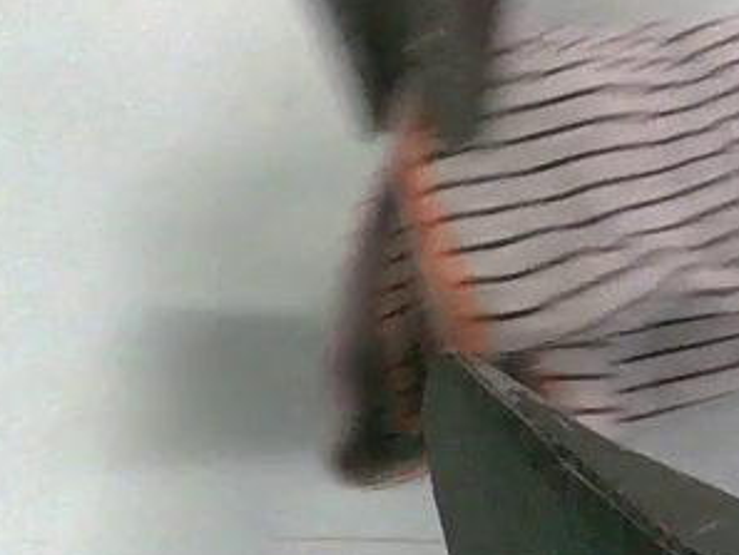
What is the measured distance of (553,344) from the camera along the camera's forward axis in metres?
0.26

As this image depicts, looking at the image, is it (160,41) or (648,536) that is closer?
(648,536)

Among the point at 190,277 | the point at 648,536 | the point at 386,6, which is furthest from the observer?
the point at 190,277

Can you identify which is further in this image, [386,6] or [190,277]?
[190,277]

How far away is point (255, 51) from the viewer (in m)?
0.24

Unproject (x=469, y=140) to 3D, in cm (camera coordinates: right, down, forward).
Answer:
(1.6, -2.3, 18.9)

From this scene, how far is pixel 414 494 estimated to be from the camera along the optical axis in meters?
0.23

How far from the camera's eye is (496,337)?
9.73 inches

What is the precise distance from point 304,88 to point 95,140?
50mm

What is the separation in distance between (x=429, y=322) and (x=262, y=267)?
0.05 metres

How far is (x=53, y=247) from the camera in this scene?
0.681 feet

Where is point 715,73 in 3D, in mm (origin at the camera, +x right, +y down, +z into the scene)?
(87, -53, 295)

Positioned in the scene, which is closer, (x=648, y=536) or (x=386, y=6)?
(x=648, y=536)

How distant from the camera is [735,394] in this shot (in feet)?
0.91

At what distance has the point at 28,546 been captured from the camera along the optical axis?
0.640ft

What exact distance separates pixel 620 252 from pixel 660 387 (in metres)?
0.03

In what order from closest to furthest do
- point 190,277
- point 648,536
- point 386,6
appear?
point 648,536
point 386,6
point 190,277

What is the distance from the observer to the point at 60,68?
0.705 feet

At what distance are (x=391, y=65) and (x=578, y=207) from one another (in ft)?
0.33

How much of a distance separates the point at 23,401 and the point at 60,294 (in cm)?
2.2

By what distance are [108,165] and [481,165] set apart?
0.291 feet

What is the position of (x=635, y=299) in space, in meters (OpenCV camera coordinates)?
(0.061, 0.005, 0.269)

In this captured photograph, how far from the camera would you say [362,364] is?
0.669 feet
